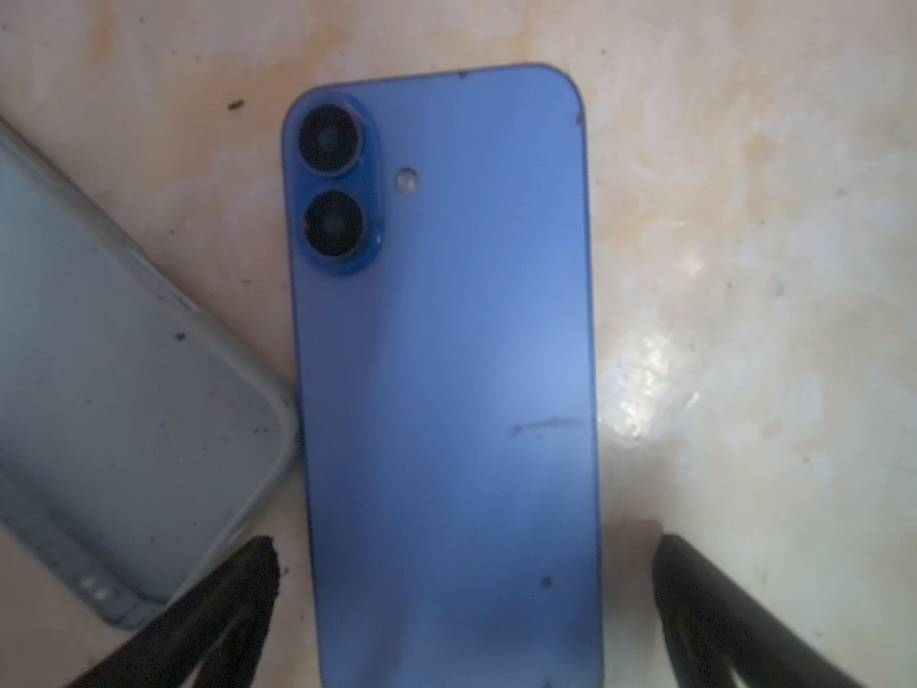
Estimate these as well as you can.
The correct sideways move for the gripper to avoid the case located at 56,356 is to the right.
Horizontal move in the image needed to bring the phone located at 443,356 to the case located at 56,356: left.
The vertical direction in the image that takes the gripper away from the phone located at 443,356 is down.
